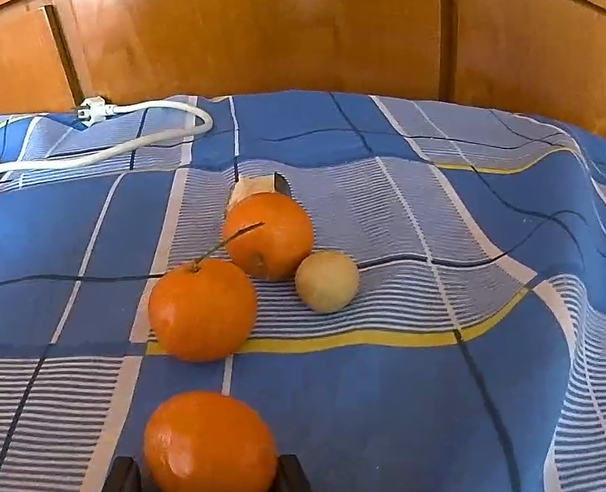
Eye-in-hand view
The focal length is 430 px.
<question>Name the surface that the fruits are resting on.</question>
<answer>a blue patterned cloth</answer>
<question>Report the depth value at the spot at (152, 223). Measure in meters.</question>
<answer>0.227 metres.</answer>
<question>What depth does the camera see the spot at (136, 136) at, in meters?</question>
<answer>0.322 metres.</answer>
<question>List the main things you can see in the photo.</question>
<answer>Three orange fruits, a small round beige object, a small object partly hidden behind the fruit, and a white cord with a plug lie on a patterned cloth in front of a wooden panel.</answer>
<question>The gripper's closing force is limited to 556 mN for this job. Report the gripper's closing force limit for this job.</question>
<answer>The closing force limit is 556 mN.</answer>
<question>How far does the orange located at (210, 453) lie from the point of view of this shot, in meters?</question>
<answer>0.093 metres.</answer>
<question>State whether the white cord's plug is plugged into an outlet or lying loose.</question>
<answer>lying loose</answer>
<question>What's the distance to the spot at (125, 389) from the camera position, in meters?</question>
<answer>0.139 metres.</answer>
